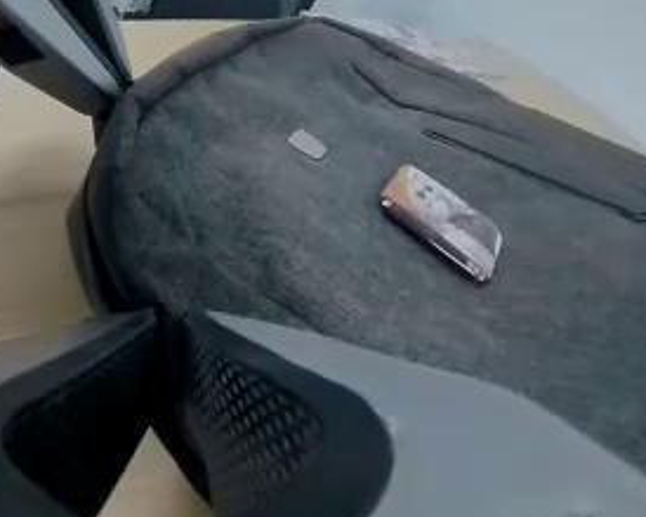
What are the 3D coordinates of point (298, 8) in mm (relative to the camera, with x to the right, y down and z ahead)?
(-17, -551, 694)

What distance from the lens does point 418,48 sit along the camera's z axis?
41.1 centimetres

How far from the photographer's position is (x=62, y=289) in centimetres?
12.9

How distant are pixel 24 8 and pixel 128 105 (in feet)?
0.23

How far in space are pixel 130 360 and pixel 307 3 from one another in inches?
32.95

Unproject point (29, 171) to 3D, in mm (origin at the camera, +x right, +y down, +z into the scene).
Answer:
(-164, -41, 153)

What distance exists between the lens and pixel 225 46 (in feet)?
0.65

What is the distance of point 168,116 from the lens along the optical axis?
16.2 cm

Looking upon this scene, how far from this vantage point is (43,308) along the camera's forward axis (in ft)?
0.40

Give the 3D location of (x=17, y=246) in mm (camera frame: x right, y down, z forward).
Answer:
(-138, 4, 128)

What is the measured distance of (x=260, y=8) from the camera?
0.71 m

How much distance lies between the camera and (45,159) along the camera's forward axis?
6.39 inches

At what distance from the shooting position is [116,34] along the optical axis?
0.14m

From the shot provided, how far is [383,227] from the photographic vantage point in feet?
0.62
